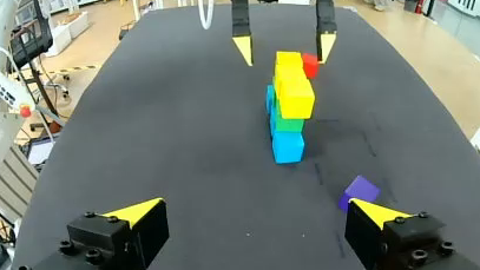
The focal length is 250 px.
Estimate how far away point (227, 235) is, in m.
0.222
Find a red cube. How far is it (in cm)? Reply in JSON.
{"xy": [309, 59], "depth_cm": 41.9}
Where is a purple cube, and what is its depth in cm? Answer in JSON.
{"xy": [361, 189], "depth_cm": 23.2}
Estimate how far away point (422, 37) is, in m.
2.791
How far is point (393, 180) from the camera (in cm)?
27.4
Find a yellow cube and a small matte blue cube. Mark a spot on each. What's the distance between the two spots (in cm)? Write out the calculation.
Yellow cube: at (296, 91), depth ≈ 24.8 cm
Small matte blue cube: at (288, 144), depth ≈ 27.6 cm
Difference across the image ≈ 5.7 cm
Depth difference = 27.6 - 24.8 = 2.8 cm
Distance = √(difference across the image² + depth difference²) = √(5.7² + 2.8²) = 6.4 cm
